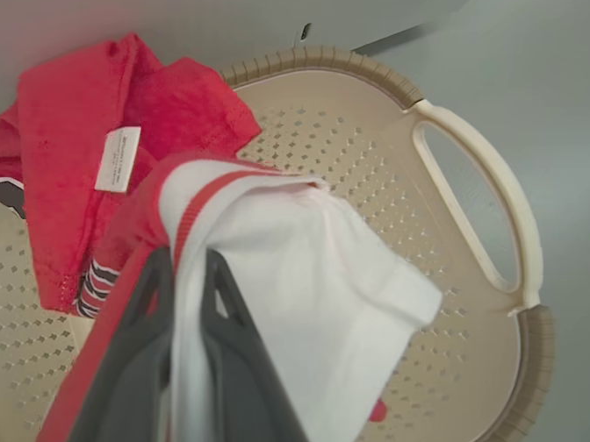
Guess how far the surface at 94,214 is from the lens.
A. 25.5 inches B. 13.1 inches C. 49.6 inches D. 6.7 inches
D

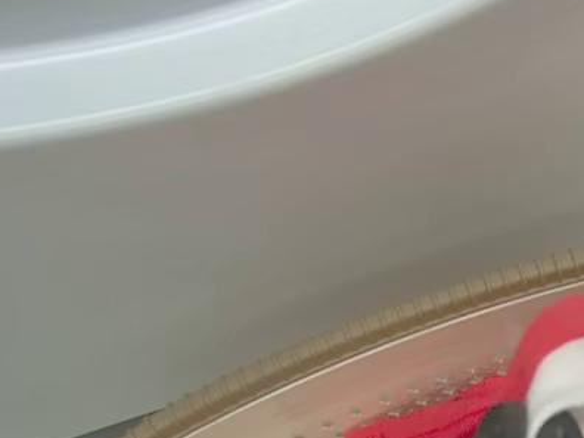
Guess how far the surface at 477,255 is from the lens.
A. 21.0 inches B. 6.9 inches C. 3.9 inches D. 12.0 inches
D

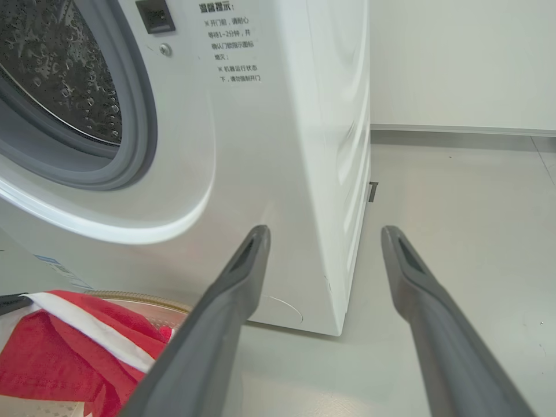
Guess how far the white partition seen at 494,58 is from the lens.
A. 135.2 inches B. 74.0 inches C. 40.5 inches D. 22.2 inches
D

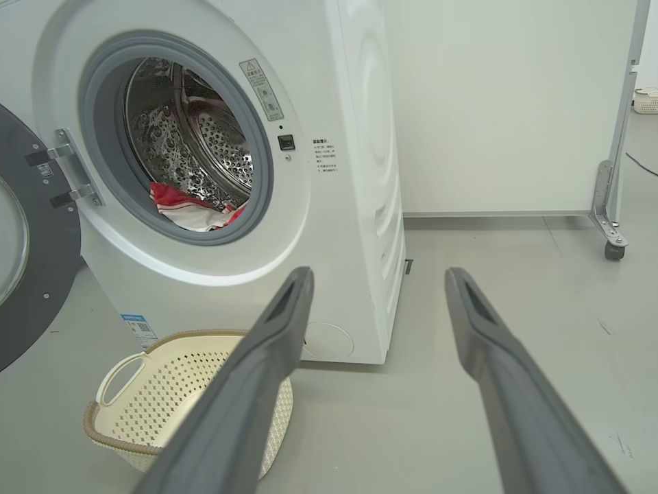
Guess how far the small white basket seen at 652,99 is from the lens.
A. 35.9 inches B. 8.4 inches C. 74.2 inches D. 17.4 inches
C

